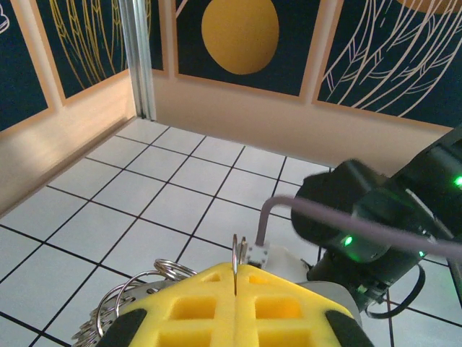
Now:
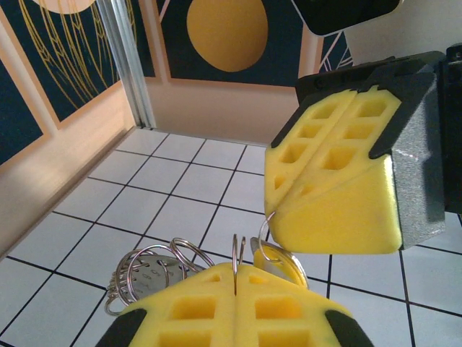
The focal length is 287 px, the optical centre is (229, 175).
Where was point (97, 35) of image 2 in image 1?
[113, 21]
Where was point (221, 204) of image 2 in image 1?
[217, 196]
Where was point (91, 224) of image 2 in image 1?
[85, 201]
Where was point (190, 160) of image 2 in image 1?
[189, 153]
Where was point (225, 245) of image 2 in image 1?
[219, 234]
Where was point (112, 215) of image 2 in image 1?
[108, 196]
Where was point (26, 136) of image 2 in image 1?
[32, 106]
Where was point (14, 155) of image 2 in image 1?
[17, 123]
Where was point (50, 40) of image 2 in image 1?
[68, 17]
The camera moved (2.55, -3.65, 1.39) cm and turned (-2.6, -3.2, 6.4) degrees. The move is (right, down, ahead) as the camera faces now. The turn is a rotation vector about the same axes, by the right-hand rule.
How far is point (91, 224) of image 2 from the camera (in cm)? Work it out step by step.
In image 1: (85, 201)
Lens distortion: small
With the camera's turn undone = (85, 201) rotated by (2.6, 3.2, -6.4) degrees = (108, 202)
Shift in y = 202 - 224 = -22 px
Pixels from centre = 202 - 175 = 27 px
Depth = (focal length * move down - pixels from centre * move ahead) / shift = (287 * (-3.65) - 27 * 1.39) / (-22) = (-1047.55 - 37.53) / (-22) = -1085.08 / (-22) = 49.3 cm
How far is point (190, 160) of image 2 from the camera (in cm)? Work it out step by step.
In image 1: (189, 153)
Lens distortion: small
With the camera's turn undone = (189, 153) rotated by (2.6, 3.2, -6.4) degrees = (202, 144)
Shift in y = 144 - 160 = -16 px
Pixels from centre = 144 - 175 = -31 px
Depth = (focal length * move down - pixels from centre * move ahead) / shift = (287 * (-3.65) - (-31) * 1.39) / (-16) = (-1047.55 - (-43.09)) / (-16) = -1004.46 / (-16) = 62.8 cm
